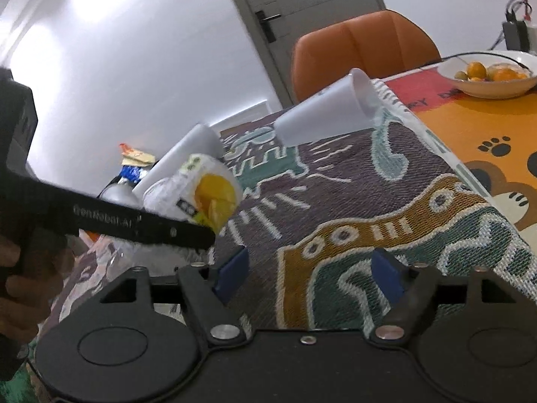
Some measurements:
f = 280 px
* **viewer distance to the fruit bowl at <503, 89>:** 314 mm
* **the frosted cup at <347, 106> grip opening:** 66 mm
